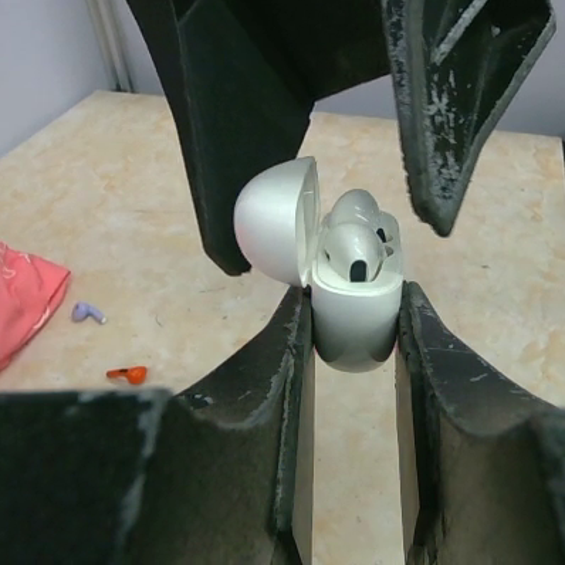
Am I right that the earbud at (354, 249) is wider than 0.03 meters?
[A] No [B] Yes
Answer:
[A] No
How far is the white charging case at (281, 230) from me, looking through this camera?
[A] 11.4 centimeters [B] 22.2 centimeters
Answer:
[A] 11.4 centimeters
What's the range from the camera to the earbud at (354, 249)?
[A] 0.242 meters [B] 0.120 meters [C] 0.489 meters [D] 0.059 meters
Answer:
[B] 0.120 meters
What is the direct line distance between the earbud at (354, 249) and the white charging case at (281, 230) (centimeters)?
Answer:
1.6 centimeters
